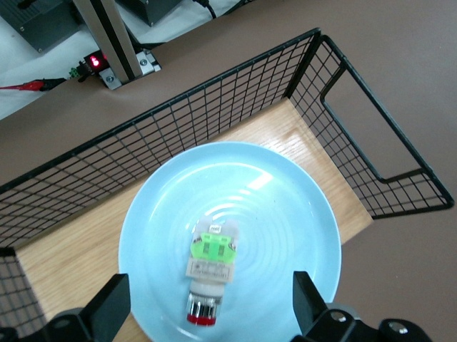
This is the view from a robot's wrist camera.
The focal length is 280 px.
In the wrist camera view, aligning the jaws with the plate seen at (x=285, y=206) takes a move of 0.06 m right and 0.02 m up.
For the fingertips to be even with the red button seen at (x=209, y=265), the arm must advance 0.05 m.
